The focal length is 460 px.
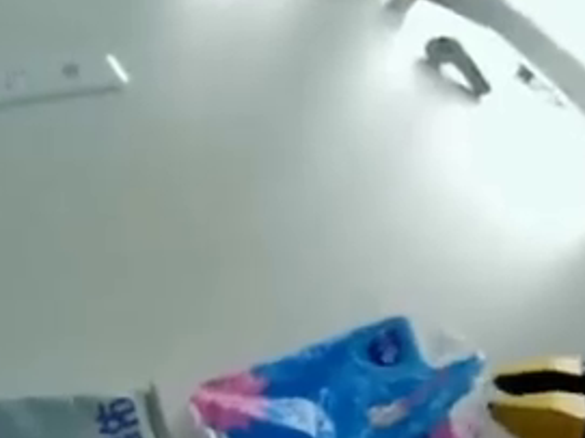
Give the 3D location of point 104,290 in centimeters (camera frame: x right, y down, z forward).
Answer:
(-8.8, 3.1, 20.0)

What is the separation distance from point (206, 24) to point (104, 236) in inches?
13.00

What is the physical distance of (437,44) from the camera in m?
0.718

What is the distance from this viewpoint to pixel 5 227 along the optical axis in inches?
7.95

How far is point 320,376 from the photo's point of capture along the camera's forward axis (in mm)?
202

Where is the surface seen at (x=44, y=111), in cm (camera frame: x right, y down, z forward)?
(-16.4, -8.3, 27.5)

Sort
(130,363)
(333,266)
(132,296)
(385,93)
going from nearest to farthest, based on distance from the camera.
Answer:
1. (130,363)
2. (132,296)
3. (333,266)
4. (385,93)

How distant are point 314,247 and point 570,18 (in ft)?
7.136

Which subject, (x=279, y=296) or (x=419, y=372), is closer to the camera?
(x=419, y=372)

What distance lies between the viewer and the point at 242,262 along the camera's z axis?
24.5 cm

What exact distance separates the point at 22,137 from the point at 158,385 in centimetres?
18.4

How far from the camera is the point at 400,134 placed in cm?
44.5

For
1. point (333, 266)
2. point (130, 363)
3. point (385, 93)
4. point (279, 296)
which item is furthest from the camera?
point (385, 93)

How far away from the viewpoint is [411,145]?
43.7cm

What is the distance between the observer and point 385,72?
56.8 cm

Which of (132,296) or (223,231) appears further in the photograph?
(223,231)

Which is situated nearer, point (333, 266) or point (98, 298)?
point (98, 298)

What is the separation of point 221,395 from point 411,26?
0.889m

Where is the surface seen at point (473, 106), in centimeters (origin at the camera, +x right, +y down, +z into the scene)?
(27.1, -18.2, 64.6)

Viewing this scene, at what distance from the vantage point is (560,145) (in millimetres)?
793

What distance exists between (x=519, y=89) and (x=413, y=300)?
0.898m

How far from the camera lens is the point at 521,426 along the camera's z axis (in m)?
0.169

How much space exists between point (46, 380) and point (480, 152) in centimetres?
50.8
